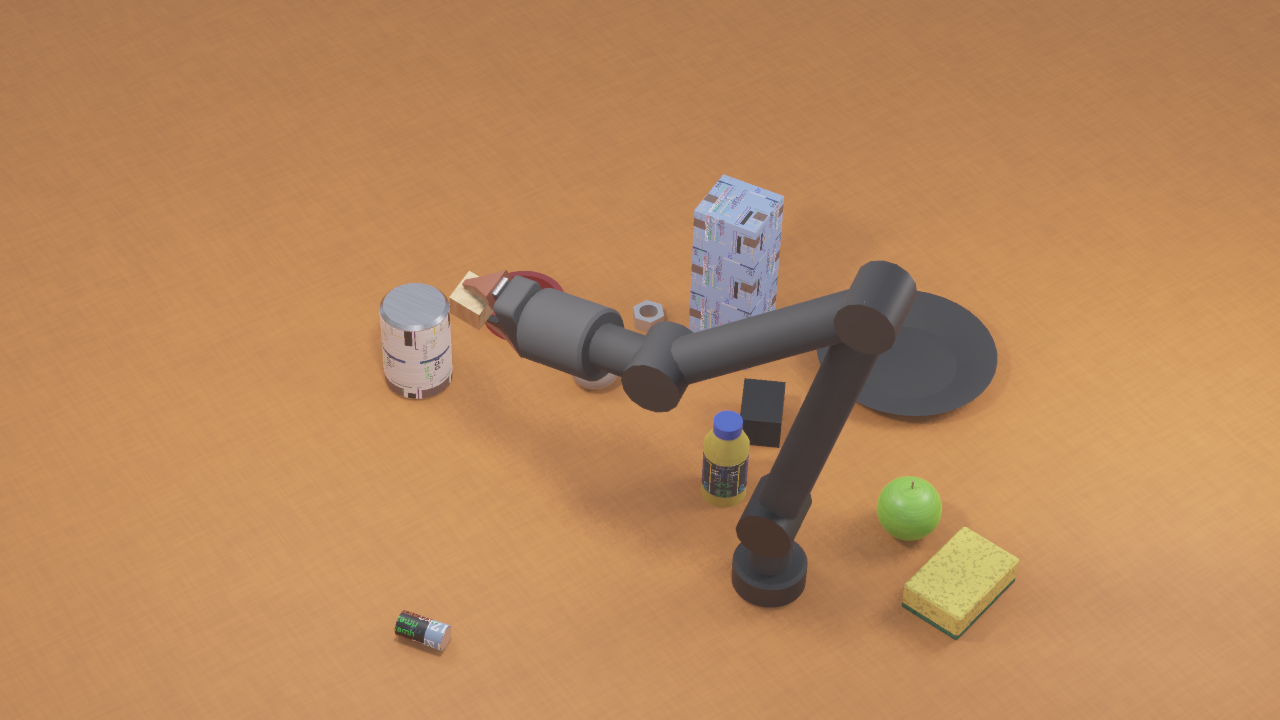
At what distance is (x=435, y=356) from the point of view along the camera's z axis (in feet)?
8.575

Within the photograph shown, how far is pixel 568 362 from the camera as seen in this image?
2.273 metres

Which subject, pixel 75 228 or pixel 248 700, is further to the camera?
pixel 75 228

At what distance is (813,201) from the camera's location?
289.9 cm

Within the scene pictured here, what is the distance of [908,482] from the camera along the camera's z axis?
249.9 cm

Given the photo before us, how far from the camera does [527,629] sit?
2.431 m

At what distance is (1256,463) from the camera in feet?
8.564

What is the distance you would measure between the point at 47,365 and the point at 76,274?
14.7 centimetres

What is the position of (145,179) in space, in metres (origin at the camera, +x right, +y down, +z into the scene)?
(-0.585, -0.213, 2.904)

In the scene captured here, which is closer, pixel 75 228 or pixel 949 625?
pixel 949 625

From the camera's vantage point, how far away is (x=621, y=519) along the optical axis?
2.536m

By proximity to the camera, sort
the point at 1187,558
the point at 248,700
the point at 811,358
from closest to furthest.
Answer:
the point at 248,700 → the point at 1187,558 → the point at 811,358

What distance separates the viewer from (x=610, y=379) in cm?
264.4

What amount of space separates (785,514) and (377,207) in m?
0.749

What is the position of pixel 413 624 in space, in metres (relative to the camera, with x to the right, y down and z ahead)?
(-0.221, 0.258, 2.401)

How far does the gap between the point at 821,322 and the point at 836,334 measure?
17mm

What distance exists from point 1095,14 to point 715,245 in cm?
83.6
